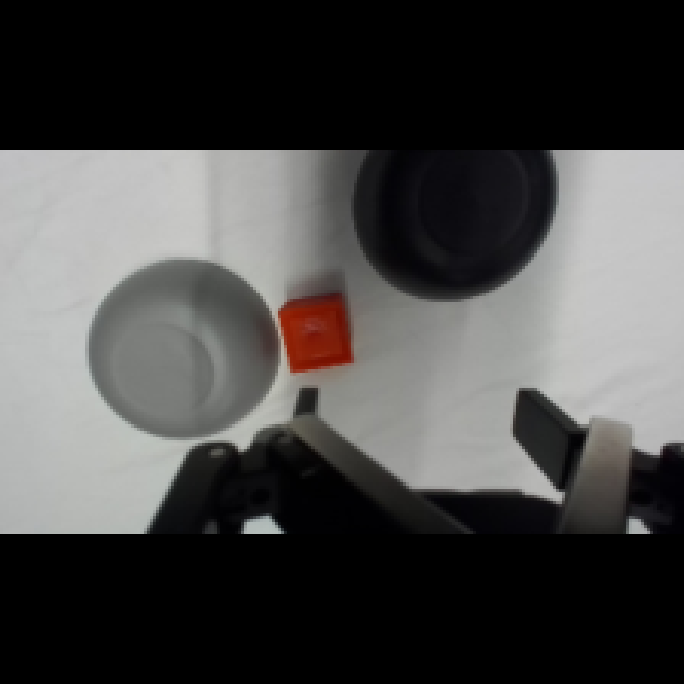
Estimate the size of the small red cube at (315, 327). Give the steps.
Real size ~ 5.7 cm
Opposite edges: (311, 302), (322, 368)
Size in the image = sqrt((322 - 311)**2 + (368 - 302)**2) = 67 px
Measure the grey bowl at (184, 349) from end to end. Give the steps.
Real size ~ 15.0 cm
Opposite edges: (103, 390), (267, 308)
Size in the image = sqrt((267 - 103)**2 + (390 - 308)**2) = 183 px
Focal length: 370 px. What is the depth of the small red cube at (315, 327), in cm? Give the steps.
Depth = focal length * real size / size in the image = 370 * 5.7 / 67 = 31.5 cm
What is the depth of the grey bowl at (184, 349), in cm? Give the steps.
Depth = focal length * real size / size in the image = 370 * 15.0 / 183 = 30.3 cm
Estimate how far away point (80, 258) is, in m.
0.335
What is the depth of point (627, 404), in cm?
38.7
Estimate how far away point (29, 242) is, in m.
0.330
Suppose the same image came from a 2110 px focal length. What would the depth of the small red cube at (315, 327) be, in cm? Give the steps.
Depth = focal length * real size / size in the image = 2110 * 5.7 / 67 = 179.5 cm
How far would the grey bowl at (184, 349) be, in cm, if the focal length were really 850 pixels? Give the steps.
Depth = focal length * real size / size in the image = 850 * 15.0 / 183 = 69.7 cm
